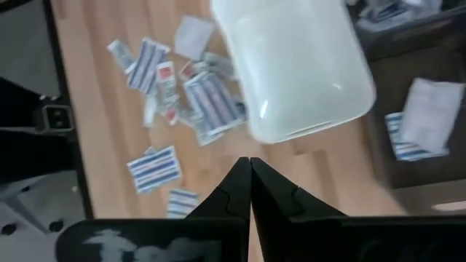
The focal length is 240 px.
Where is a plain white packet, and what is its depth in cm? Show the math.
Position in the image: (432, 105)
Opposite edges: (419, 146), (440, 82)
Size in pixels = sqrt((440 - 419)^2 + (146 - 82)^2) = 67 px
Physical size ≈ 8.3 cm
Depth = focal length * physical size / size in pixels = 240 * 8.3 / 67 = 29.7 cm
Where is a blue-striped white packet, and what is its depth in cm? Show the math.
Position in the image: (154, 169)
Opposite edges: (150, 155), (161, 184)
Size in pixels = sqrt((161 - 150)^2 + (184 - 155)^2) = 31 px
Physical size ≈ 5.1 cm
Depth = focal length * physical size / size in pixels = 240 * 5.1 / 31 = 39.5 cm
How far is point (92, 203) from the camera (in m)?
0.420
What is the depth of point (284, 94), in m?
0.342
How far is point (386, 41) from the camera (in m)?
0.262
